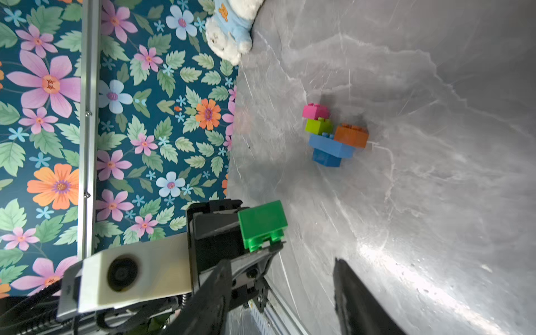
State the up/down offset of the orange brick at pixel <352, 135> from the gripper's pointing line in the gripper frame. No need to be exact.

up: 1 cm

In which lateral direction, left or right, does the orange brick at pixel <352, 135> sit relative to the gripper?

right

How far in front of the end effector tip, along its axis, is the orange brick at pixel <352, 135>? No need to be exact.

17 cm

